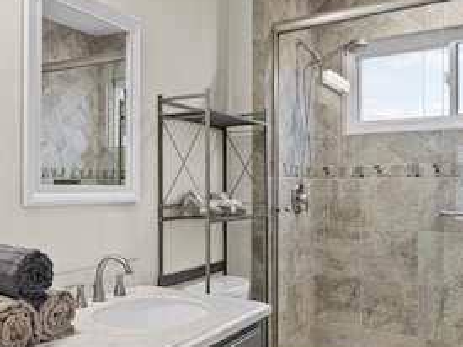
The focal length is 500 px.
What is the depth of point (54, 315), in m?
1.351
